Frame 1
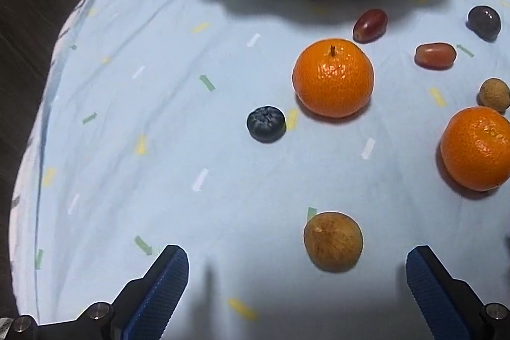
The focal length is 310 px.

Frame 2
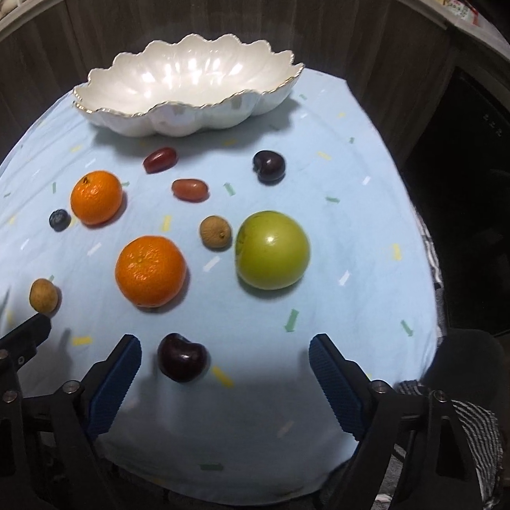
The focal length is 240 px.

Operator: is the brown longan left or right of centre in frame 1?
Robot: right
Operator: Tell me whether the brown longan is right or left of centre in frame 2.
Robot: left
